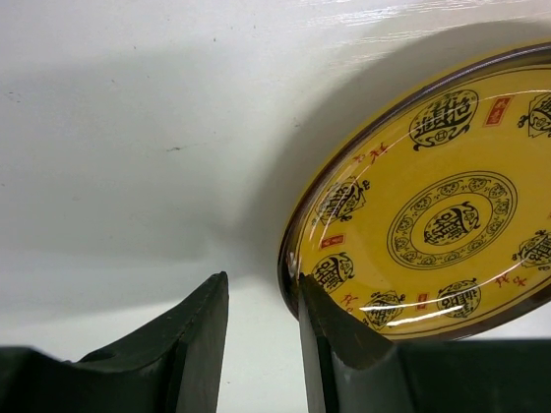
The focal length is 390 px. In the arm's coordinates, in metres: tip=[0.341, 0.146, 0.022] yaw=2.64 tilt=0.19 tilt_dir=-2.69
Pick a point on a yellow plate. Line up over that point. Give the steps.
Yellow plate: pixel (444, 224)
Going straight down, the gripper lands at: (259, 258)
Offset right in the image ≈ 0.071 m
Offset up in the image ≈ 0.017 m
Image right, in the arm's axes = (cos(yaw), sin(yaw)) = (cos(2.64), sin(2.64)) = (-0.877, 0.481)
Image up, in the arm's axes = (-sin(yaw), cos(yaw)) = (-0.481, -0.877)
Move = offset right · image right + offset up · image up = 0.071 · (-0.877, 0.481) + 0.017 · (-0.481, -0.877) = (-0.070, 0.019) m
Goal = tip + move = (0.341, 0.146) + (-0.070, 0.019) = (0.271, 0.165) m
Length of the move = √((-0.070)² + 0.019²) = 0.073 m
Already lined up (within 0.02 m)? 0.073 ≥ 0.02, so no
